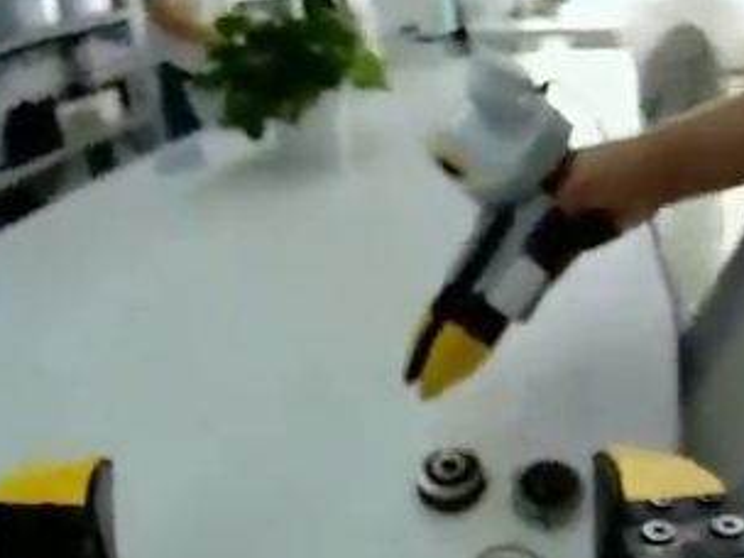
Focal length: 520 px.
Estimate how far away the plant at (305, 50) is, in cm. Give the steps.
Real span: about 28.7 cm
Edge pixels: (210, 88), (358, 30)
Span in the image = sqrt((358 - 210)^2 + (88 - 30)^2) = 159 px
Distance from the camera = focal length * real span / span in the image = 520 * 28.7 / 159 = 93.9 cm
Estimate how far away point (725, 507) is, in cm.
6.7
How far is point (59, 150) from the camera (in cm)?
206.6
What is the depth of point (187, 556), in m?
0.26
